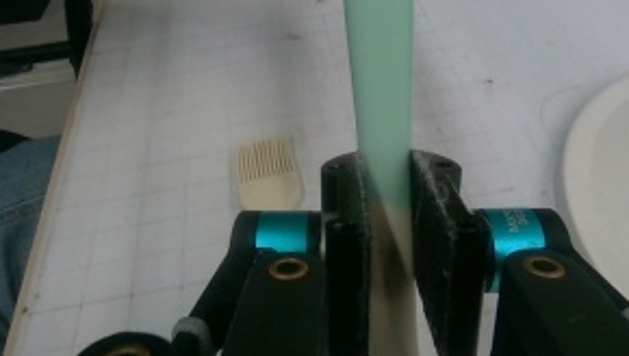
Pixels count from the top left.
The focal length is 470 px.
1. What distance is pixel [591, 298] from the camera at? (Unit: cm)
6.0 centimetres
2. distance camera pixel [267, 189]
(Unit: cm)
24.2 centimetres
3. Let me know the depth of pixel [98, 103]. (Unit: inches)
12.3 inches
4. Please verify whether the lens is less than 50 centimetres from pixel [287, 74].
Yes
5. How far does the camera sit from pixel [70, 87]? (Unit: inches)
56.0 inches
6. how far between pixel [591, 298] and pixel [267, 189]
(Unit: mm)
192 millimetres
